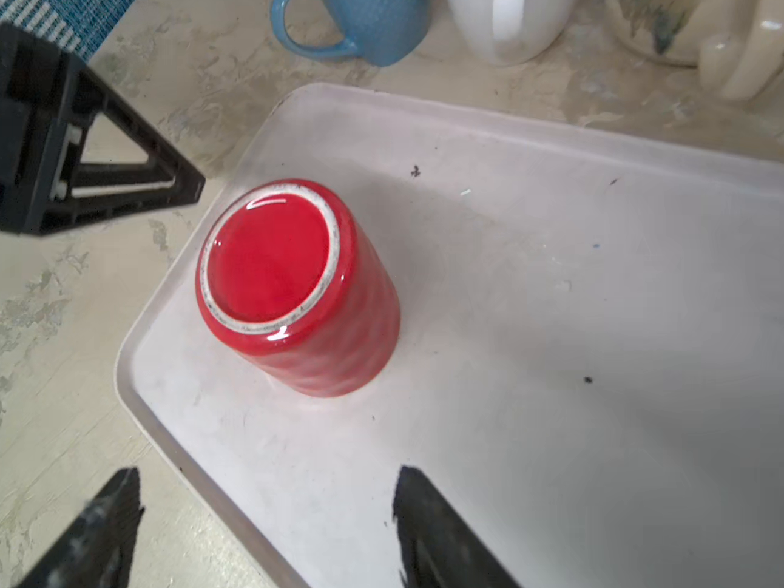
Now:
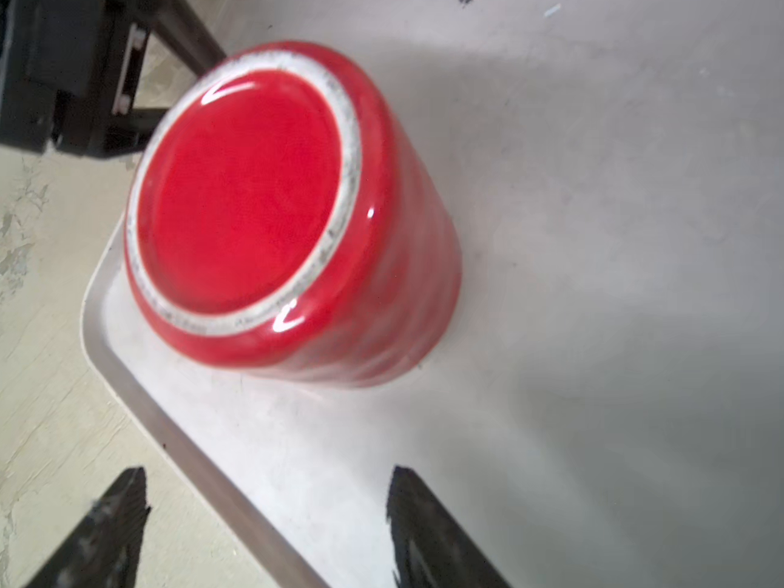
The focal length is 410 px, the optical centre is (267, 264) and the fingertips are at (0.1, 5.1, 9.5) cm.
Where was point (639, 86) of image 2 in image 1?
[511, 249]
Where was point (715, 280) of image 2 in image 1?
[544, 372]
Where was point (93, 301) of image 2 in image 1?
[127, 352]
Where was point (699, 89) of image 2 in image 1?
[542, 256]
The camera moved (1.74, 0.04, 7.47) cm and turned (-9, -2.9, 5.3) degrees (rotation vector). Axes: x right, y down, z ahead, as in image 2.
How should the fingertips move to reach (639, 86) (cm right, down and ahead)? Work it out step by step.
In image 1: (511, 249)
Lens distortion: small
Corrected for the turn = (511, 249) rotated by (9, 2.9, -5.3) degrees = (540, 157)
Parallax in x = 540 − 639 = -99 px
Pixels from centre = 540 − 267 = 273 px
Depth = (focal length × move right − pixels from centre × move ahead) / parallax = (410 × 1.74 − 273 × 7.47) / (-99) = (713.4 − 2039.31) / (-99) = -1325.91 / (-99) = 13.4 cm
Right of the camera ≈ 12.2 cm
Down from the camera ≈ -5.5 cm
Offset = (right, down, depth) − fingertips = (12.2, -5.5, 13.4) − (0.1, 5.1, 9.5) = (12.1, -10.6, 3.9) cm
Between the fingers? no
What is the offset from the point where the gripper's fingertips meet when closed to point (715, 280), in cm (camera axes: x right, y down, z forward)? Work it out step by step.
In image 1: (544, 372)
Lens distortion: small
Corrected for the turn = (544, 372) rotated by (9, 2.9, -5.3) degrees = (574, 281)
Parallax in x = 574 − 715 = -141 px
Pixels from centre = 574 − 267 = 307 px
Depth = (focal length × move right − pixels from centre × move ahead) / parallax = (410 × 1.74 − 307 × 7.47) / (-141) = (713.4 − 2293.29) / (-141) = -1579.89 / (-141) = 11.2 cm
Right of the camera = (x − centre x) × depth / focal length = (715 − 267) × 11.2 / 410 = 12.2 cm
Down from the camera = (y − centre y) × depth / focal length = (280 − 264) × 11.2 / 410 = 0.4 cm
Offset = (right, down, depth) − fingertips = (12.2, 0.4, 11.2) − (0.1, 5.1, 9.5) = (12.1, -4.7, 1.7) cm
Between the fingers? no
